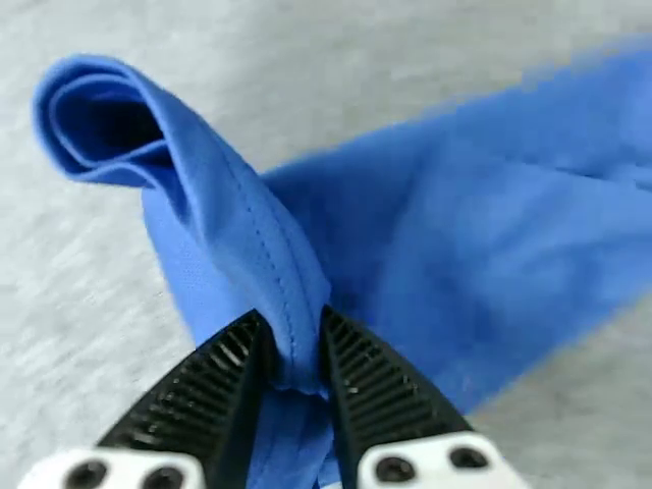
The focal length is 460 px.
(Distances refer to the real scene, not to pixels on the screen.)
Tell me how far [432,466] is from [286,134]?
0.158 meters

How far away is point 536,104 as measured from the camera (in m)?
0.180

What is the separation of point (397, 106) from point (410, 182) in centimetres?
4.1

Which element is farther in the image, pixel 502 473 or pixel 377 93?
pixel 377 93

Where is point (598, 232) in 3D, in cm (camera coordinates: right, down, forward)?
(10.0, -0.3, 16.4)

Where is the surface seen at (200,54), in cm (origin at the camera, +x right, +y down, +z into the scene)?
(-5.1, -8.2, 20.6)

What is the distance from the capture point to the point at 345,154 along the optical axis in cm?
17.9

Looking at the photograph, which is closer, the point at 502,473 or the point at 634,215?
the point at 502,473

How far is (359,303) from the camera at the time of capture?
0.177 m

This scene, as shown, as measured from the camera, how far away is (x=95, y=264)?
0.219 metres

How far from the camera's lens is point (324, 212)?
181 millimetres

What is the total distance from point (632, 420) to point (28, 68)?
1.029 ft

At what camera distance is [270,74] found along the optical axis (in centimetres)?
20.3

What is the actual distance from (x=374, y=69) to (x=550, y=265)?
0.105 metres

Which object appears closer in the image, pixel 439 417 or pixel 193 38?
pixel 439 417

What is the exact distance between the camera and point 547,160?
173 mm

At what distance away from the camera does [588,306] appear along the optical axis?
0.166 metres
